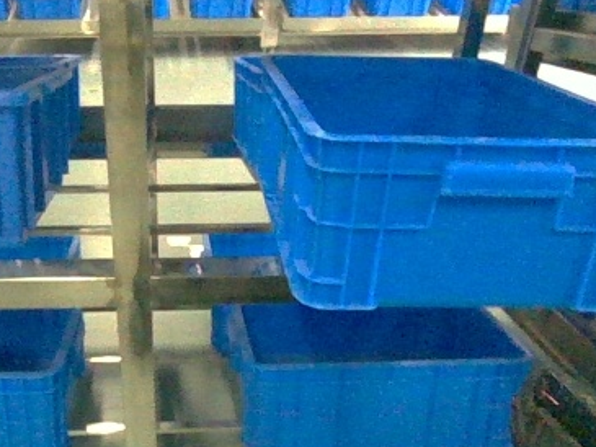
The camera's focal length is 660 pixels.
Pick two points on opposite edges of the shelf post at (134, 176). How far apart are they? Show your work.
Real size ≈ 4.2 cm
Endpoints: (108, 178), (152, 176)
Apparent size = √((152 − 108)² + (178 − 176)²) = 44 px
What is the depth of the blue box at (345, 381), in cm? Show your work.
Real size ≈ 41.3 cm
Endpoints: (242, 381), (523, 381)
Apparent size = 523 − 242 = 281 px
Depth = focal length × real size ÷ apparent size = 660 × 41.3 ÷ 281 = 97.0 cm
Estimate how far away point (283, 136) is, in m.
0.70
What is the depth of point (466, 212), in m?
0.56
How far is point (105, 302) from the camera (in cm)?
70.7
